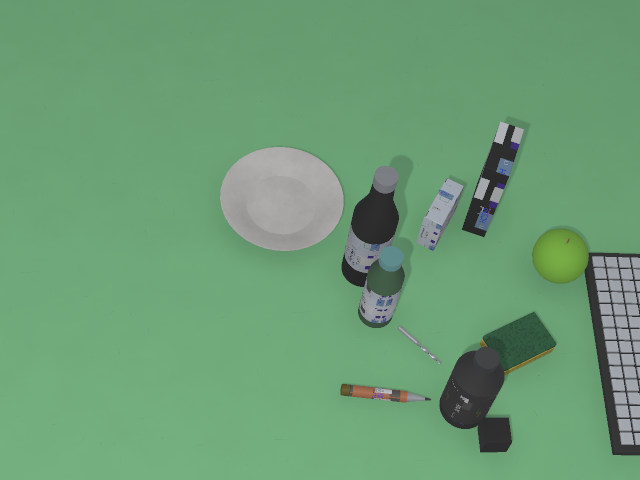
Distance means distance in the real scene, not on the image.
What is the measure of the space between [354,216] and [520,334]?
0.283 meters

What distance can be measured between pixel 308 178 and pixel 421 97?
241 mm

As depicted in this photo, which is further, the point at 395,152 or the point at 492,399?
the point at 395,152

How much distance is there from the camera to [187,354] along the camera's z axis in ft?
5.263

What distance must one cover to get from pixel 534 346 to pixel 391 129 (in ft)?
1.335

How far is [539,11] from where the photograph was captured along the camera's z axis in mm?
1980

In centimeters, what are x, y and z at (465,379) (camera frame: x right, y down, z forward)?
(17.9, 17.2, 149.8)

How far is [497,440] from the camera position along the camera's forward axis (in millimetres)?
1547

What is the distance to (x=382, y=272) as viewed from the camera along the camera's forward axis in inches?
60.82

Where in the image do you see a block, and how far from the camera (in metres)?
(494,435), 1.550 metres

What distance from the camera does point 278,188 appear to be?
1748mm

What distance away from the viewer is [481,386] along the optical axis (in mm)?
1493

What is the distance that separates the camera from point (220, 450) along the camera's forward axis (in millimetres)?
1540

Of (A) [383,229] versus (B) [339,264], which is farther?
(B) [339,264]

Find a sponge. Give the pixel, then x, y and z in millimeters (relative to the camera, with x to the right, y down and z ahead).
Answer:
(520, 342), at (269, 138, 1634)

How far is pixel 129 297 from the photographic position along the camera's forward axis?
1.639 m

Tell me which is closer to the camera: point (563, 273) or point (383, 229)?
point (383, 229)

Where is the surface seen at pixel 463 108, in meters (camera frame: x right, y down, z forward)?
(0.219, -0.201, 1.861)

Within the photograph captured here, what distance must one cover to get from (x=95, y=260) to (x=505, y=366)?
572 mm
